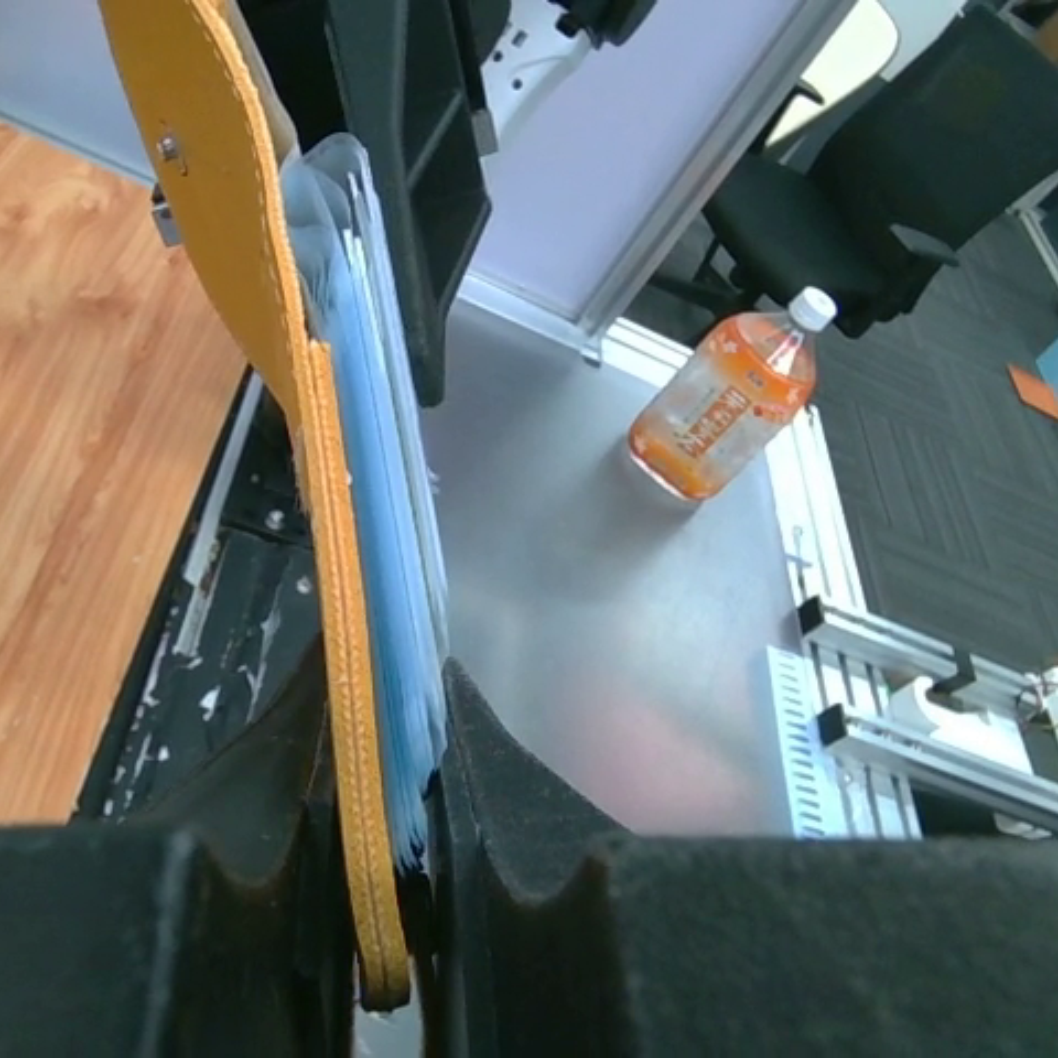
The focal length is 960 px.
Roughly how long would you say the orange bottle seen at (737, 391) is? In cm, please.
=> ~20.2 centimeters
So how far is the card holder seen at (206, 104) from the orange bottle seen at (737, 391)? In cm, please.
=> ~71.4 centimeters
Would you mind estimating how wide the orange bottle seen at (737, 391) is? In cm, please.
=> ~9.5 centimeters
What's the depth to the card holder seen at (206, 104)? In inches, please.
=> ~4.3 inches
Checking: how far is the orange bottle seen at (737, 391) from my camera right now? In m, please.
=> ~0.757 meters
